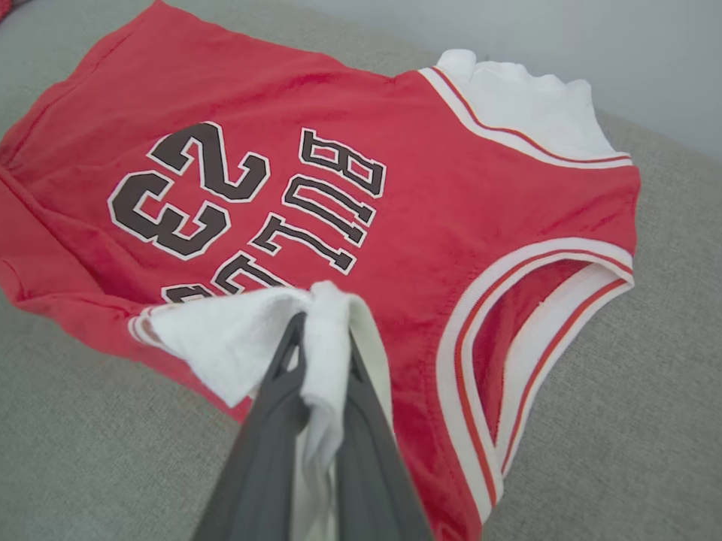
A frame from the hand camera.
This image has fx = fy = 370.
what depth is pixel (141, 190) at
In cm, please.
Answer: I'd estimate 24.0 centimetres.
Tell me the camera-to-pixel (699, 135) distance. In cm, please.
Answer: Roughly 40.1 centimetres from the viewpoint.
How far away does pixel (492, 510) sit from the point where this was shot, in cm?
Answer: 16.7 centimetres or so.
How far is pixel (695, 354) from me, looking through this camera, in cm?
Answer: 19.8 centimetres or so.
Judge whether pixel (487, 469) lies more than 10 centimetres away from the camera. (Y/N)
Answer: Y.
